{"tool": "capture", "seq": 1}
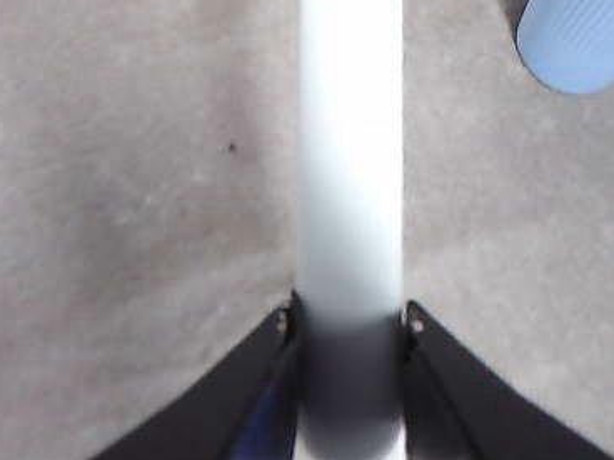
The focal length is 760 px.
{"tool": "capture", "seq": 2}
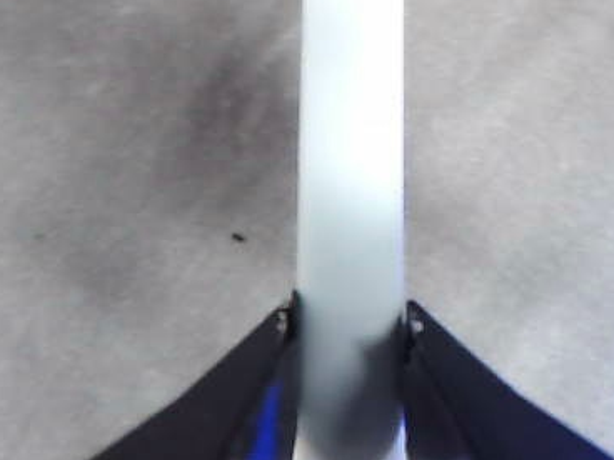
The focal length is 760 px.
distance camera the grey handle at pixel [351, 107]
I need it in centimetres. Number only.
11.6
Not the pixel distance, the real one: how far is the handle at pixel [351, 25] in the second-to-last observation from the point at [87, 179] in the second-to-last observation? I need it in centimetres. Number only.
22.3
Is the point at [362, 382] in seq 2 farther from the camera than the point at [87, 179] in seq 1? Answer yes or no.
No
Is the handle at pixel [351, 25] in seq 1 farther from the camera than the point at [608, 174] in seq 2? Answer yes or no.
No
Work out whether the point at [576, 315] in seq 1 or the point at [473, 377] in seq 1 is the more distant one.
point at [576, 315] in seq 1
